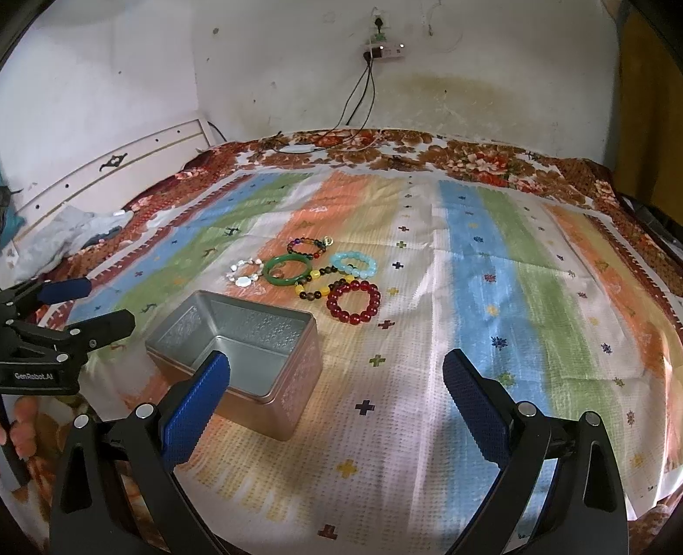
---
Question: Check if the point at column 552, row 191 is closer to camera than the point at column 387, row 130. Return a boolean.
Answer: true

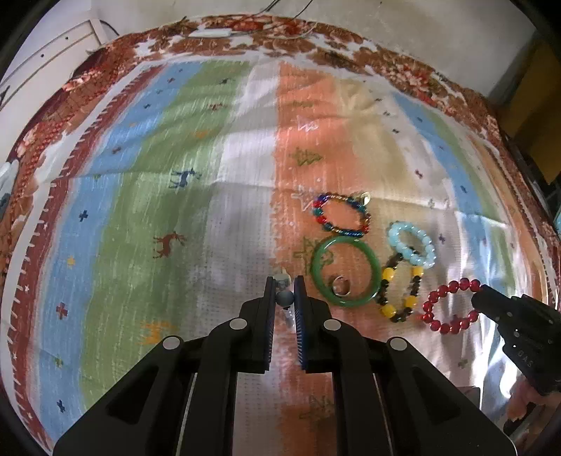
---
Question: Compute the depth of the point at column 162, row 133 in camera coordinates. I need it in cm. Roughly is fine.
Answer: about 24 centimetres

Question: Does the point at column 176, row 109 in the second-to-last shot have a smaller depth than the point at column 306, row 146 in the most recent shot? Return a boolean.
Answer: false

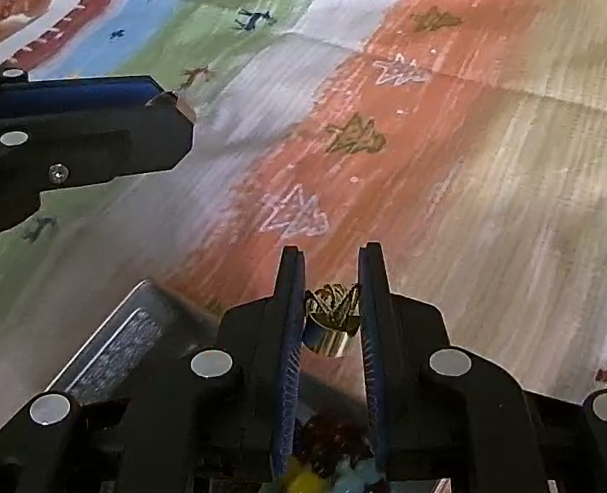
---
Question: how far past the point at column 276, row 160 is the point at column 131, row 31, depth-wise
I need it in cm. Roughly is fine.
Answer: about 12 centimetres

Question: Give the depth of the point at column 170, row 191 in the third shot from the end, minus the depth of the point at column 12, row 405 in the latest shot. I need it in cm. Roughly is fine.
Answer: 54 centimetres

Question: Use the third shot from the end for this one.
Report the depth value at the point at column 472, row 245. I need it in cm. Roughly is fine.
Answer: about 42 centimetres

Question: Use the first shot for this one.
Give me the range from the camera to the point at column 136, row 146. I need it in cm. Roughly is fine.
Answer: about 78 centimetres

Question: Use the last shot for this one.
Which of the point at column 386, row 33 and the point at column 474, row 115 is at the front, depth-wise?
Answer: the point at column 474, row 115

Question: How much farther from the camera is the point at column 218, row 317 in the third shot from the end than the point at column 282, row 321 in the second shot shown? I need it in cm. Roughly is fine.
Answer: 10 centimetres

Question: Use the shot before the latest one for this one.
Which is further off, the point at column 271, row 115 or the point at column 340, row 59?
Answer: the point at column 340, row 59

